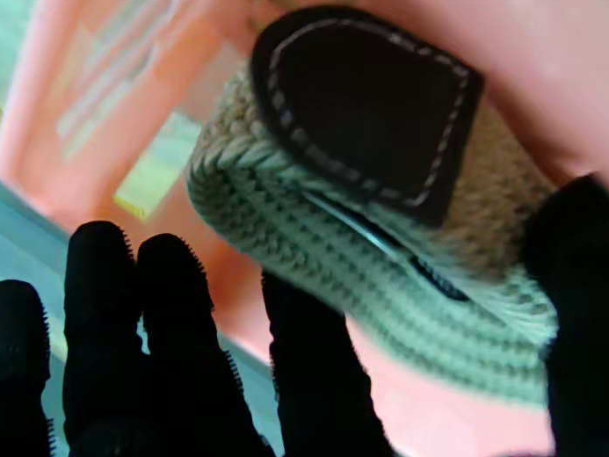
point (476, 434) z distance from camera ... 193 millimetres.
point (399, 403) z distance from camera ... 185 millimetres.
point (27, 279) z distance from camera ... 468 millimetres.
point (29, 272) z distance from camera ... 470 millimetres.
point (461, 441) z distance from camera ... 192 millimetres.
